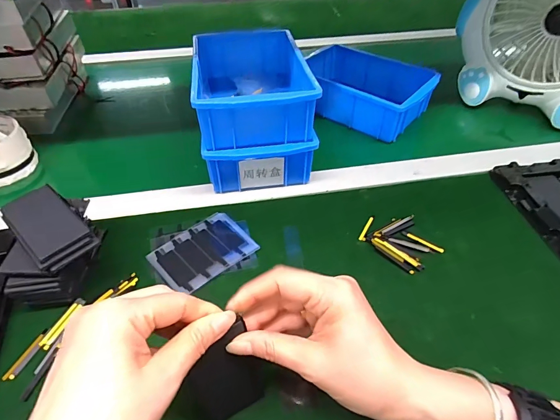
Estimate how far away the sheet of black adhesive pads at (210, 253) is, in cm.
37.5
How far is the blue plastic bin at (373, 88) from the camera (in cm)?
56.5
